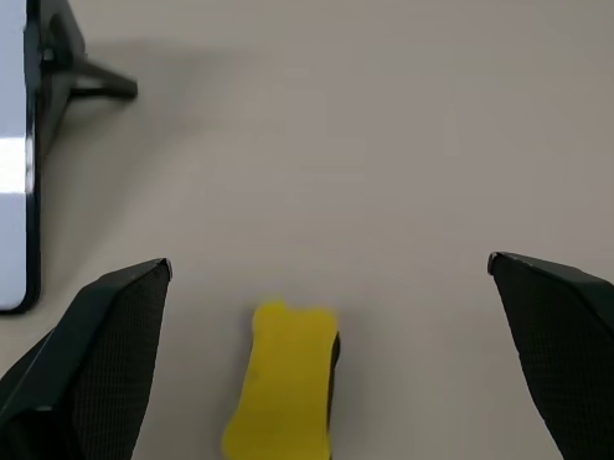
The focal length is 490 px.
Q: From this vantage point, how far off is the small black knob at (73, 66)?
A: 9 inches
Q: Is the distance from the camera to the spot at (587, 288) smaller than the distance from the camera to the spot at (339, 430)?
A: yes
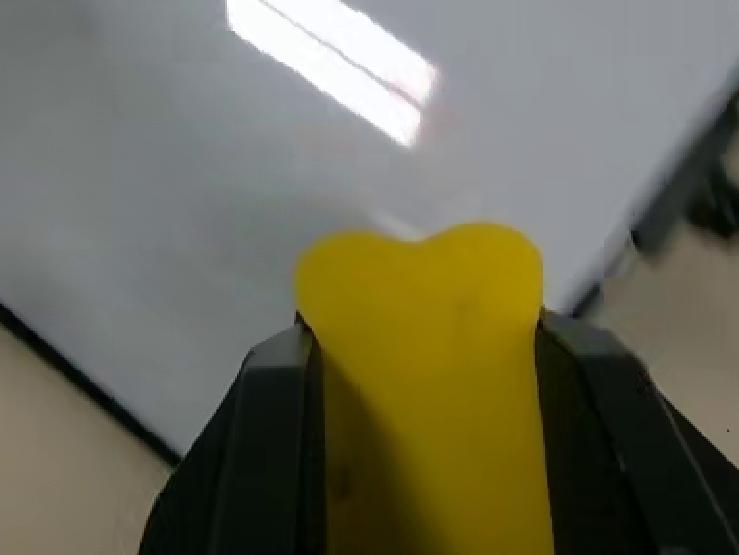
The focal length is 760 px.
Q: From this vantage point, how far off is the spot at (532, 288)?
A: 4 inches
